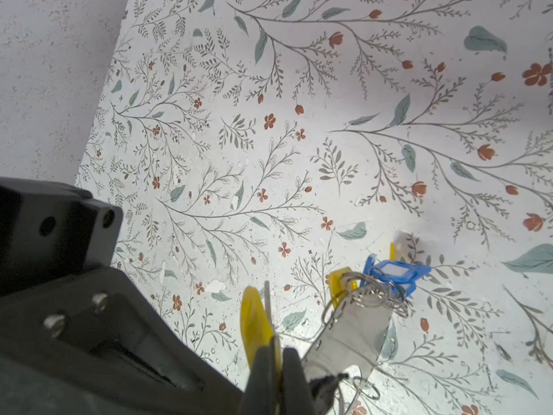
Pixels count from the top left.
How far is the surface at (516, 101) from where the picture was taken? Use a full sentence.
Answer: Relative to the camera, the surface at (516, 101) sits at a depth of 22.1 cm.
Ranking the surface at (166, 374) and the surface at (459, 130) by distance from the camera, which comes out farther? Use a full sentence.
Answer: Of the two, the surface at (166, 374) and the surface at (459, 130), the farther is the surface at (459, 130).
Find the depth of the surface at (379, 196). Use a full sentence.
Answer: The surface at (379, 196) lies at roughly 27.2 cm from the camera.
